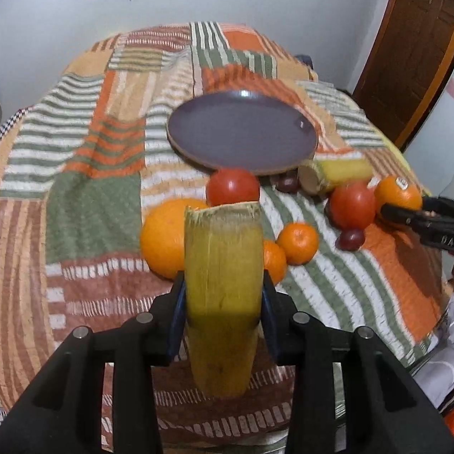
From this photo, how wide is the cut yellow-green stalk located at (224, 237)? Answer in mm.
33 mm
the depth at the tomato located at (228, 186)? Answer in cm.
17.3 cm
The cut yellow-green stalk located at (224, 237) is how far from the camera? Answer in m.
0.085 m
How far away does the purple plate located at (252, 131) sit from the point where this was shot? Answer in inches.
10.5 in
